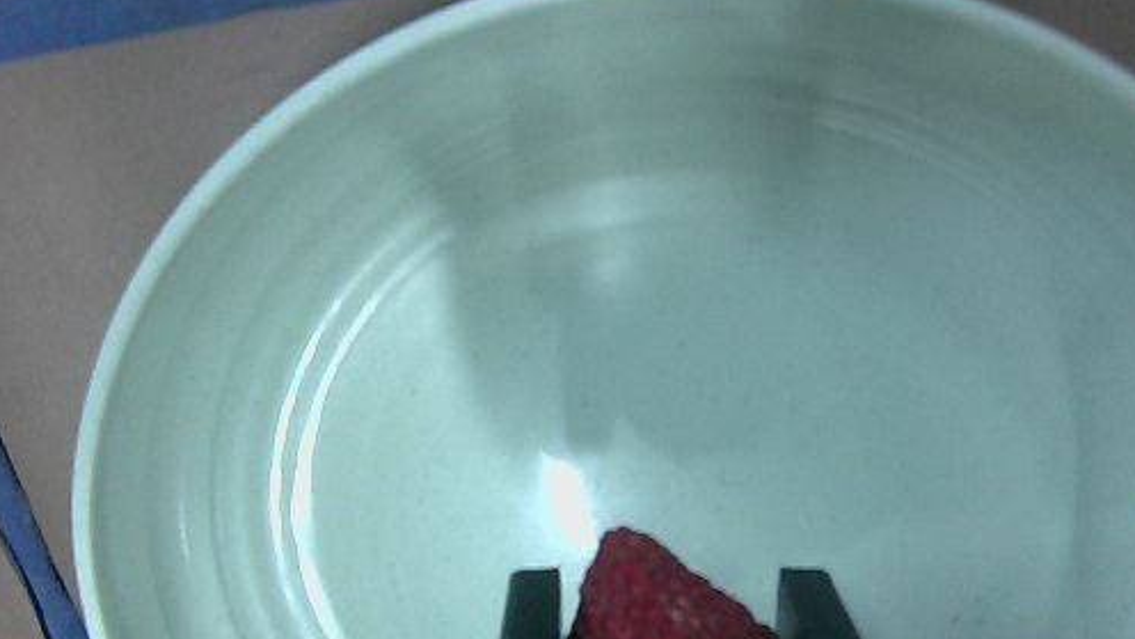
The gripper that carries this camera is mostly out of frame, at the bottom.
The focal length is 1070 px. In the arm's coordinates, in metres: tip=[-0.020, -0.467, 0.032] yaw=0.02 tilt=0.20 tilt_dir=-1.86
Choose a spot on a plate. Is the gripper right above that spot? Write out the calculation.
Plate: pixel (765, 262)
Spot straight below the gripper: (673, 637)
Error right in the picture ≈ 0.013 m
Error up in the picture ≈ 0.050 m
Picture right, in the arm's axes = (cos(yaw), sin(yaw)) = (cos(0.02), sin(0.02)) = (1.000, 0.020)
Picture up, in the arm's axes = (-sin(yaw), cos(yaw)) = (-0.020, 1.000)
Move = error right × picture right + error up × picture up = 0.013 × (1.000, 0.020) + 0.050 × (-0.020, 1.000) = (0.012, 0.050) m
New position = tip + move = (-0.020, -0.467) + (0.012, 0.050) = (-0.008, -0.417) m
Distance to move = √(0.012² + 0.050²) = 0.051 m
Lined up (within 0.02 m)? 0.051 ≥ 0.02, so no
